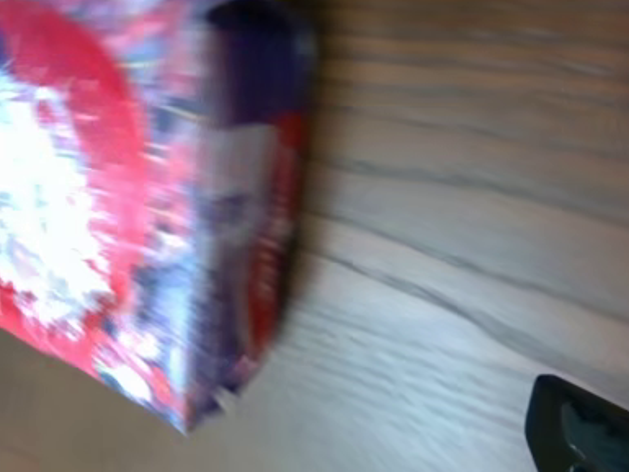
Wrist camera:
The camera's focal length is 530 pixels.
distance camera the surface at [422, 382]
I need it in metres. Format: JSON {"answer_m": 0.182}
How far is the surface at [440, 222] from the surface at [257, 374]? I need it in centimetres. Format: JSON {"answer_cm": 10.0}
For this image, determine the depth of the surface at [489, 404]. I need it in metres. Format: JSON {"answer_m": 0.174}
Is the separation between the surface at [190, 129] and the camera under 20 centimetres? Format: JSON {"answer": true}
